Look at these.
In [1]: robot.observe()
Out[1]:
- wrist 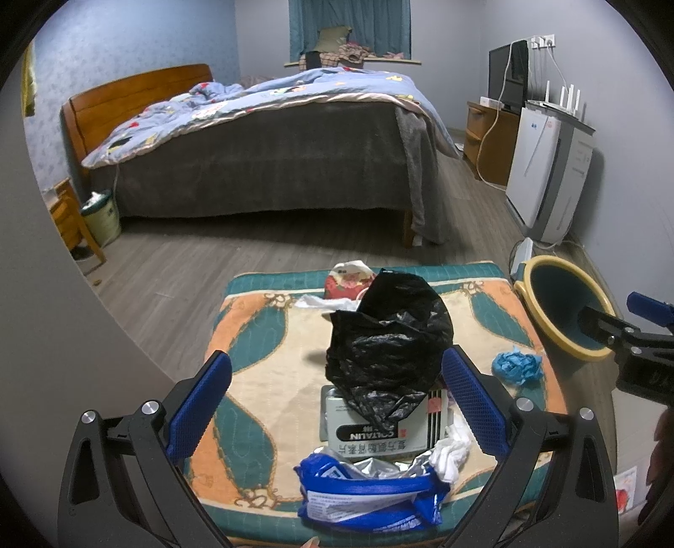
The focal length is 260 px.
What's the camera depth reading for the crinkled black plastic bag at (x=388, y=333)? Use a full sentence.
The camera sees the crinkled black plastic bag at (x=388, y=333) at a depth of 24.2 cm.
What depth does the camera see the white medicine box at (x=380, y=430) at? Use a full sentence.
The white medicine box at (x=380, y=430) has a depth from the camera of 21.0 cm.
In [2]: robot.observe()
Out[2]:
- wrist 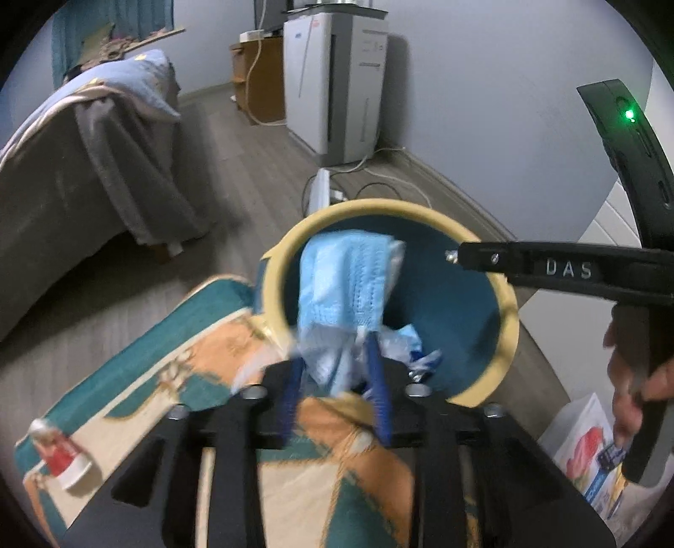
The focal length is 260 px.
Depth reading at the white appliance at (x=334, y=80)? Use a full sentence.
The range from the camera to the white appliance at (x=334, y=80) is 62.1 cm.
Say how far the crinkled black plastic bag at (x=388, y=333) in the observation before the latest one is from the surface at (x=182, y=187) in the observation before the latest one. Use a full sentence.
The vector from the crinkled black plastic bag at (x=388, y=333) in the observation before the latest one to the surface at (x=182, y=187) in the observation before the latest one has a length of 108.9 cm.
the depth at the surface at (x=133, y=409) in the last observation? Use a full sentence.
The camera sees the surface at (x=133, y=409) in the last observation at a depth of 16.4 cm.
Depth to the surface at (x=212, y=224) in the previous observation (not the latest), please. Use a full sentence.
The camera sees the surface at (x=212, y=224) in the previous observation (not the latest) at a depth of 106.5 cm.
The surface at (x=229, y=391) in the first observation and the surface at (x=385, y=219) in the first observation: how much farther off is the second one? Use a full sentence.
The depth of the surface at (x=385, y=219) in the first observation exceeds that of the surface at (x=229, y=391) in the first observation by 72.6 cm.
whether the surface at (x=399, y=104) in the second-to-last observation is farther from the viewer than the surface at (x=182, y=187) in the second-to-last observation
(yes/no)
no
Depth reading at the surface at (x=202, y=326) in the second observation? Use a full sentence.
The camera depth at the surface at (x=202, y=326) in the second observation is 22.0 cm.
